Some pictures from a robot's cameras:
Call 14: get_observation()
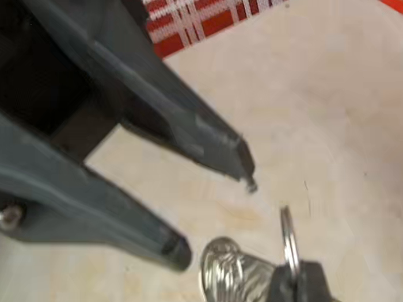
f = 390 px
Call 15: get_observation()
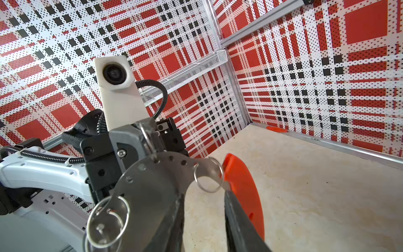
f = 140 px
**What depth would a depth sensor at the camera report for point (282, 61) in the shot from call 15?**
roughly 547 mm

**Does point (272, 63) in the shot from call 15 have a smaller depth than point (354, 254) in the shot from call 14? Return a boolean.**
false

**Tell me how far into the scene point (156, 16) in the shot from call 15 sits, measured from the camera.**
roughly 629 mm

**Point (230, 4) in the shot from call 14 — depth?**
roughly 778 mm

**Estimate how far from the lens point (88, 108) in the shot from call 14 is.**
roughly 157 mm

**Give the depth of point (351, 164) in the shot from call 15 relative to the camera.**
roughly 420 mm

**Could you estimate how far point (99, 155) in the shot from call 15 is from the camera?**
roughly 137 mm

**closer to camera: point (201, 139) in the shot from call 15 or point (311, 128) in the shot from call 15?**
point (311, 128) in the shot from call 15

